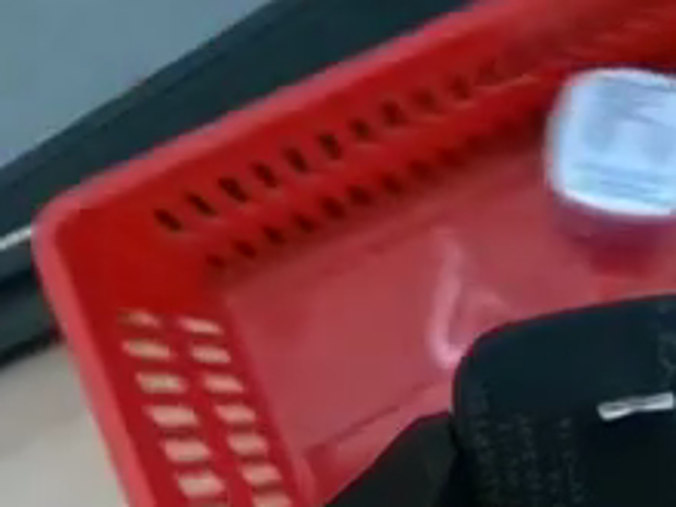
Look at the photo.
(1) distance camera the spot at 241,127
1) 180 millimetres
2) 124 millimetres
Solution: 1
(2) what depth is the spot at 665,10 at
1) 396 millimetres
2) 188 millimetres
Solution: 2
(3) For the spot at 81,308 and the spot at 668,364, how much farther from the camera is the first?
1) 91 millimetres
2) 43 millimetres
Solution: 1
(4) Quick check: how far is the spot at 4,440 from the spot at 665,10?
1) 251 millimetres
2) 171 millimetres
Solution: 2
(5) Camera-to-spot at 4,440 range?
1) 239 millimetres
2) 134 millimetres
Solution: 1
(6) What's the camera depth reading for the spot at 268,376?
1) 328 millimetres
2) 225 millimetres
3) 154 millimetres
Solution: 2
